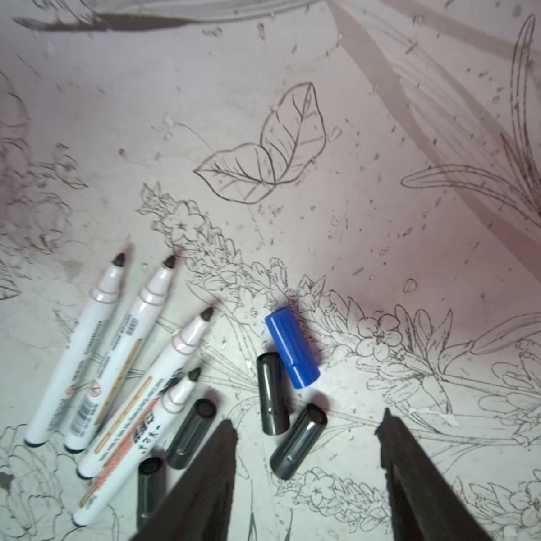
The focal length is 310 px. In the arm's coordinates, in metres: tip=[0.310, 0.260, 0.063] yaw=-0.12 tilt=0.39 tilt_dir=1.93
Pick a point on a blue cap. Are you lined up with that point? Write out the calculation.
Blue cap: at (287, 335)
Spot straight below the gripper: (325, 359)
Offset right in the image ≈ -0.017 m
Offset up in the image ≈ 0.014 m
Image right, in the arm's axes = (cos(yaw), sin(yaw)) = (cos(-0.12), sin(-0.12)) = (0.993, -0.120)
Image up, in the arm's axes = (-sin(yaw), cos(yaw)) = (0.120, 0.993)
Move = offset right × image right + offset up × image up = -0.017 × (0.993, -0.120) + 0.014 × (0.120, 0.993) = (-0.015, 0.016) m
Target = tip + move = (0.310, 0.260) + (-0.015, 0.016) = (0.295, 0.276) m
Length of the move = √((-0.015)² + 0.016²) = 0.022 m
Lined up (within 0.02 m)? 0.022 ≥ 0.02, so no
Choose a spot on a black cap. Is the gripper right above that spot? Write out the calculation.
Black cap: at (200, 418)
Spot straight below the gripper: (325, 359)
Offset right in the image ≈ -0.063 m
Offset up in the image ≈ -0.031 m
Image right, in the arm's axes = (cos(yaw), sin(yaw)) = (cos(-0.12), sin(-0.12)) = (0.993, -0.120)
Image up, in the arm's axes = (-sin(yaw), cos(yaw)) = (0.120, 0.993)
Move = offset right × image right + offset up × image up = -0.063 × (0.993, -0.120) + (-0.031) × (0.120, 0.993) = (-0.066, -0.023) m
Target = tip + move = (0.310, 0.260) + (-0.066, -0.023) = (0.244, 0.237) m
Length of the move = √((-0.066)² + (-0.023)²) = 0.070 m
Lined up (within 0.02 m)? 0.070 ≥ 0.02, so no
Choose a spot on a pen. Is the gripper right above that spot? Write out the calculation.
Pen: at (95, 316)
Spot straight below the gripper: (325, 359)
Offset right in the image ≈ -0.117 m
Offset up in the image ≈ 0.016 m
Image right, in the arm's axes = (cos(yaw), sin(yaw)) = (cos(-0.12), sin(-0.12)) = (0.993, -0.120)
Image up, in the arm's axes = (-sin(yaw), cos(yaw)) = (0.120, 0.993)
Move = offset right × image right + offset up × image up = -0.117 × (0.993, -0.120) + 0.016 × (0.120, 0.993) = (-0.114, 0.030) m
Target = tip + move = (0.310, 0.260) + (-0.114, 0.030) = (0.196, 0.290) m
Length of the move = √((-0.114)² + 0.030²) = 0.118 m
Lined up (within 0.02 m)? 0.118 ≥ 0.02, so no
